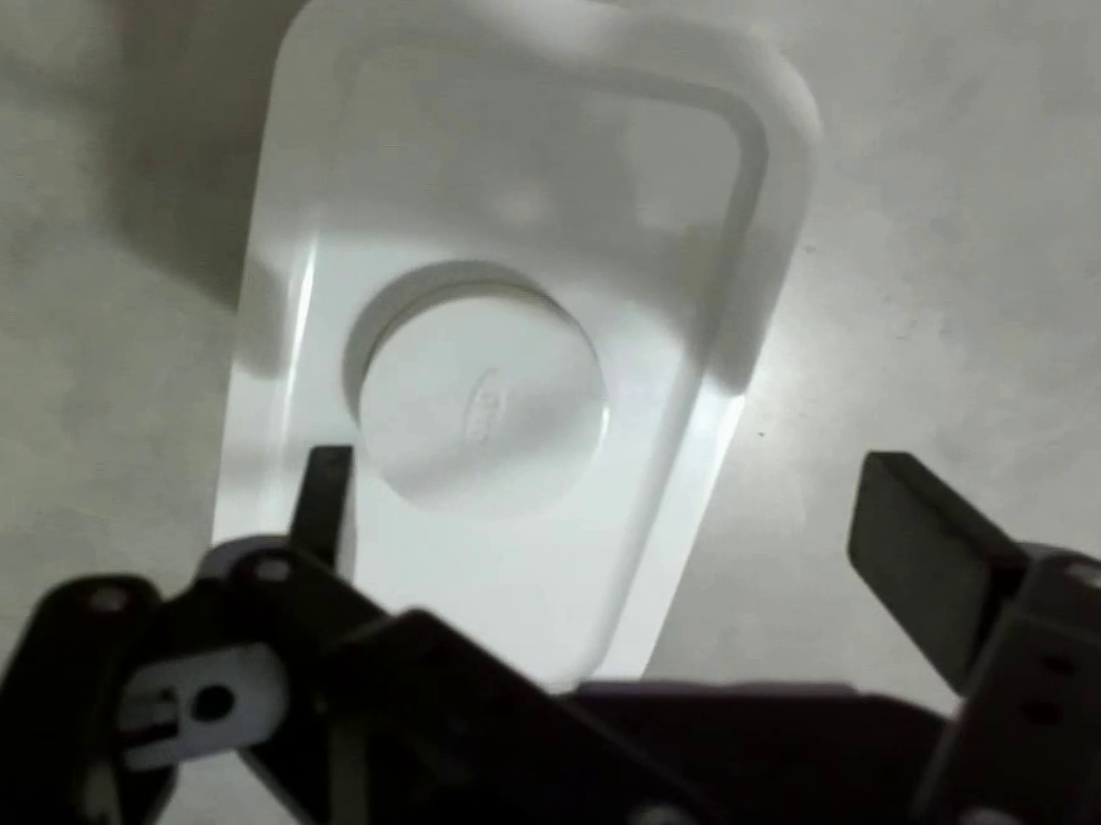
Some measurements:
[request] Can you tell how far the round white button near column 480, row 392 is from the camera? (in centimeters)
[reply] The depth is 18.9 centimeters.
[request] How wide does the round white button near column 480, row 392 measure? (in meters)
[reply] That'd be about 0.051 meters.
